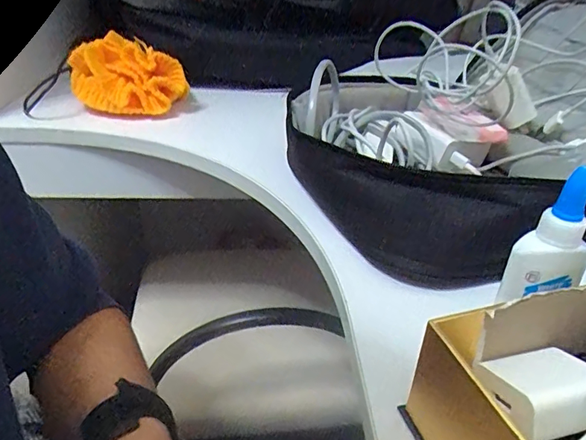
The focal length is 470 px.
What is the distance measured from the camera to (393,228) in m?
0.326

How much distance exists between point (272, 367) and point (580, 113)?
48.1 centimetres

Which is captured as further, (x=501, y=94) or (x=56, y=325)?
(x=501, y=94)

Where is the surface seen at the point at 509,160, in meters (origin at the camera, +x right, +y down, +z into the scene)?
(0.184, -0.051, 0.402)

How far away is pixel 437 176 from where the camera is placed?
0.943 feet

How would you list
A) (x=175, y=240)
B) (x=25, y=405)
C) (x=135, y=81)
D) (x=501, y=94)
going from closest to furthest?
(x=25, y=405) < (x=501, y=94) < (x=135, y=81) < (x=175, y=240)

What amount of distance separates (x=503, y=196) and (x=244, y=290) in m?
0.647

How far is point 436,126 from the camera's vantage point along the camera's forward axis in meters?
0.414

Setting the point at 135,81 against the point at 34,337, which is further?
the point at 135,81

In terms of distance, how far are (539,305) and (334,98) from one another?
291 millimetres

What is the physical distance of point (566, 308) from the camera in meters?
0.219

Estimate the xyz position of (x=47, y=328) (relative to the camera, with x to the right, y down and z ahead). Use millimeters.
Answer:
(-161, 71, 309)

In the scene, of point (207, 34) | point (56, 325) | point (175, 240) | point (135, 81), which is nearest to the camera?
point (56, 325)

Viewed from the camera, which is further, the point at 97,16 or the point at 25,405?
the point at 97,16

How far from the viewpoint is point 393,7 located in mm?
476

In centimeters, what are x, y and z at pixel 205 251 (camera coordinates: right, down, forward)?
(-17.2, 6.2, 93.6)

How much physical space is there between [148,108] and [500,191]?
15.55 inches

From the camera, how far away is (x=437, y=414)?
0.212 meters

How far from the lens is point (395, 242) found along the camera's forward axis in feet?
1.092

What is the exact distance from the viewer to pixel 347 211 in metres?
0.342

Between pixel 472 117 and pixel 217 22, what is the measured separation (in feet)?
1.194

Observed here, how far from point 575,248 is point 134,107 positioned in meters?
0.453

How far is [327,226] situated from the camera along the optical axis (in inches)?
14.44
